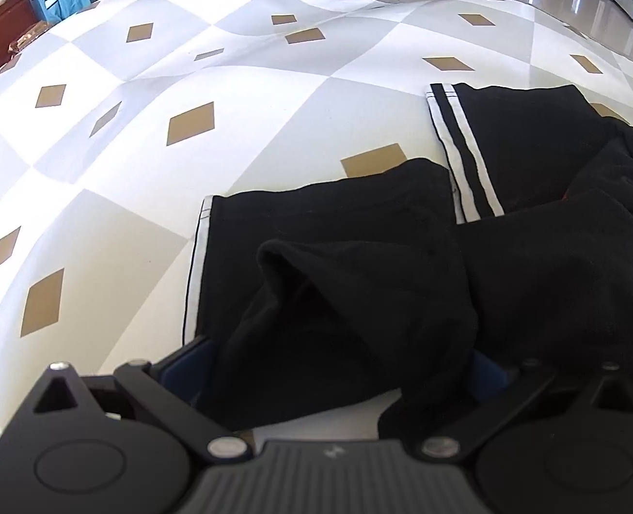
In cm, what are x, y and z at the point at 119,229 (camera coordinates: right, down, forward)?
(-14.0, -1.9, 22.8)

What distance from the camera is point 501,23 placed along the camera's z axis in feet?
1.293

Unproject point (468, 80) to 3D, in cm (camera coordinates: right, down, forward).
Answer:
(13.9, -16.4, 28.4)

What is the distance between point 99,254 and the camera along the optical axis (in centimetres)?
21.9

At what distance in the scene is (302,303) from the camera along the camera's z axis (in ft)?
0.447

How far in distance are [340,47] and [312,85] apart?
0.330 ft

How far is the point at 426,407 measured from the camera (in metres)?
0.120

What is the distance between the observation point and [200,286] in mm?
188

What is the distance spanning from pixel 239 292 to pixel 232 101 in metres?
0.203

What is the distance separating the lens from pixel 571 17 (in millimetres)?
1230

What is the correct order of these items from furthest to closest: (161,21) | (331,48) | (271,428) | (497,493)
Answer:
(161,21) > (331,48) > (271,428) > (497,493)

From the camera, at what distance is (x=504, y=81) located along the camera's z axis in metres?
0.293

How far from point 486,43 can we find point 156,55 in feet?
1.588

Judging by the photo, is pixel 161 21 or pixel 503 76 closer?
pixel 503 76

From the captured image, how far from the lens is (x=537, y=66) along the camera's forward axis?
0.332m

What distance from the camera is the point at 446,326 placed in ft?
0.379

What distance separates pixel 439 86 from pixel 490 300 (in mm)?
216

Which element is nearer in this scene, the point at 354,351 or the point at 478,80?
the point at 354,351

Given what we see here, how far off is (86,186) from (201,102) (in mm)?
129

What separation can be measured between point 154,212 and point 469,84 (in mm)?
283

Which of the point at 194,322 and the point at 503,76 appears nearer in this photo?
the point at 194,322

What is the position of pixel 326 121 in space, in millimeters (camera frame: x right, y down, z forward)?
(7, -102, 260)

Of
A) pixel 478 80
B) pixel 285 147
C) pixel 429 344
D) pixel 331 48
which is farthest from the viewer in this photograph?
pixel 331 48
